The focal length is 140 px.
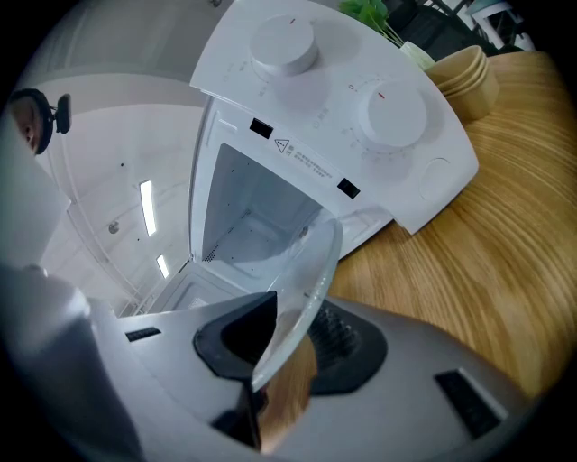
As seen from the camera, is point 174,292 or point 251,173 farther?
point 251,173

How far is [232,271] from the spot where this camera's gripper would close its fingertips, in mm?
257

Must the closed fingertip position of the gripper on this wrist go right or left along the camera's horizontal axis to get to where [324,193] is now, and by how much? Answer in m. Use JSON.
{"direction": "right", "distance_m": 0.039}

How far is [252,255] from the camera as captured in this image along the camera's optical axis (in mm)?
386

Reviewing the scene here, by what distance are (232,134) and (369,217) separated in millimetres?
167

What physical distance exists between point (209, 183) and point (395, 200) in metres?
0.201

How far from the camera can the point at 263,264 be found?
0.384m

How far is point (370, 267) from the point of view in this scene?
5.97 inches

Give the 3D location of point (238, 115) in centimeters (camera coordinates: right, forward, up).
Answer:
(-5.1, 10.0, 10.6)

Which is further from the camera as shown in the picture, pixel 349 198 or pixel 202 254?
pixel 202 254

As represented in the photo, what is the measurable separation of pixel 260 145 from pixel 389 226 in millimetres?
177

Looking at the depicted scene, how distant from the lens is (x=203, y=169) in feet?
0.466

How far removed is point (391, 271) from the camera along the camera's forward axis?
4.84 inches

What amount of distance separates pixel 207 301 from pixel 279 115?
341 mm

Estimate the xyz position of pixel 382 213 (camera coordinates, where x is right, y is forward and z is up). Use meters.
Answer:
(0.097, 0.131, 0.016)

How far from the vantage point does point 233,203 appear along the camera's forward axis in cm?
34.8

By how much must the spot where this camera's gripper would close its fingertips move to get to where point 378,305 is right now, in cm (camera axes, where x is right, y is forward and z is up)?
(9.6, 1.1, -2.8)

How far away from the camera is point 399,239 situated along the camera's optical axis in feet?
0.430

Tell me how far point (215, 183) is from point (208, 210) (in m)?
0.050

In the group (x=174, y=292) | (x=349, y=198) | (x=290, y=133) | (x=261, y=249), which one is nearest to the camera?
(x=290, y=133)

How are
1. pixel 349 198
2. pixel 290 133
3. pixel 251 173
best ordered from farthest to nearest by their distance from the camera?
pixel 251 173
pixel 349 198
pixel 290 133

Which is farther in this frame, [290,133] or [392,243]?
[392,243]

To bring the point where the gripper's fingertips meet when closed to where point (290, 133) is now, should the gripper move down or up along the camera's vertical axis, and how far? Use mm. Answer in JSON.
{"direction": "up", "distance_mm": 132}

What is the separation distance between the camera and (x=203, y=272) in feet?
0.887

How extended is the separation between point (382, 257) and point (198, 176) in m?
0.250

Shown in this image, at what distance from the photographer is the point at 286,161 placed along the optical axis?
122mm

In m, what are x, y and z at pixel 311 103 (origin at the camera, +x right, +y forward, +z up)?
(0.013, 0.075, 0.088)
